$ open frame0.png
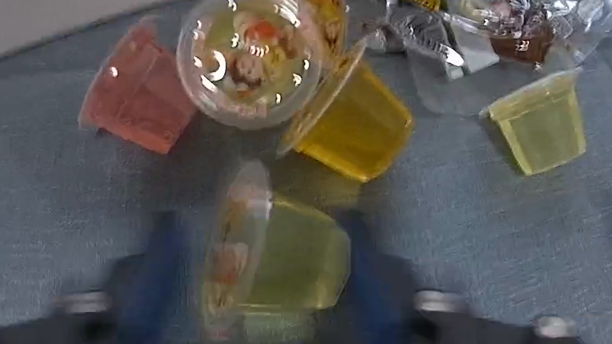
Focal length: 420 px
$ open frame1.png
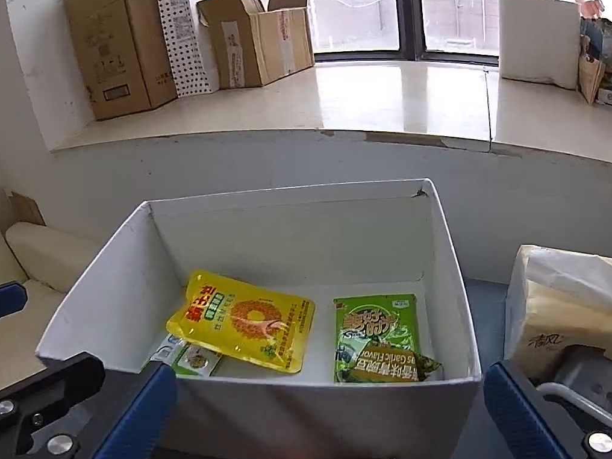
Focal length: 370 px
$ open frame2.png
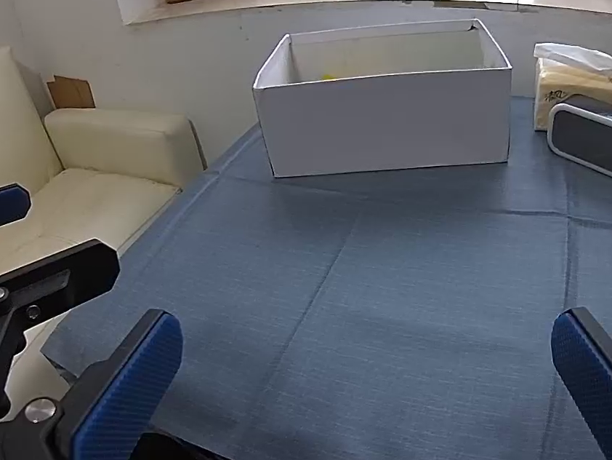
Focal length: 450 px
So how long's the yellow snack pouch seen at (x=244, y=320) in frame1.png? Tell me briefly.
around 12.2 centimeters
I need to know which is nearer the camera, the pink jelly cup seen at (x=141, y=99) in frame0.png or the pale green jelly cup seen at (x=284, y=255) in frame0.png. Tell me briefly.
The pale green jelly cup is nearer.
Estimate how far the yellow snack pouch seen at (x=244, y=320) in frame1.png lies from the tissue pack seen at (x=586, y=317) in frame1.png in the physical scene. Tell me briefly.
About 28.4 centimeters apart.
